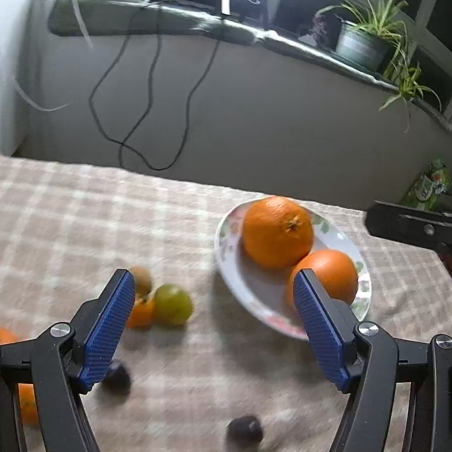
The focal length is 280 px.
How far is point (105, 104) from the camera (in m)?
0.531
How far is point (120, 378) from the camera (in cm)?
15.9
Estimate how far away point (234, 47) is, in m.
0.507
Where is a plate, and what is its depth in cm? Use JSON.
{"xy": [259, 288], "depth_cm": 26.4}
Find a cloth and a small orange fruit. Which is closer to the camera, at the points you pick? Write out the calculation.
Cloth: pixel (9, 243), depth ≈ 22.1 cm
Small orange fruit: pixel (277, 226), depth ≈ 25.4 cm
Compare the depths: 22.1 < 25.4
Answer: cloth
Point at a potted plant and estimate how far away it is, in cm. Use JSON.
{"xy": [371, 42], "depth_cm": 55.4}
